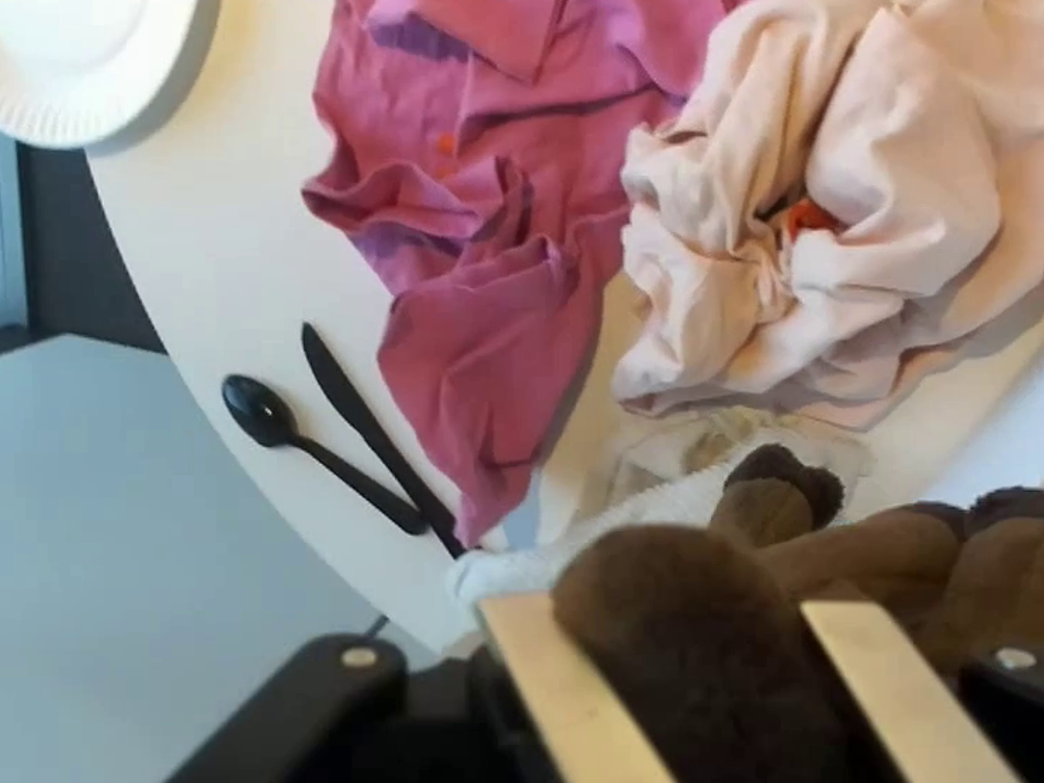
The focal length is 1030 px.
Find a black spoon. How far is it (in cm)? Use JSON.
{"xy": [256, 405], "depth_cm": 63.2}
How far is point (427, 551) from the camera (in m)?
0.627
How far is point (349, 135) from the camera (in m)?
0.552
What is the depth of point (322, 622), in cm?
111.2
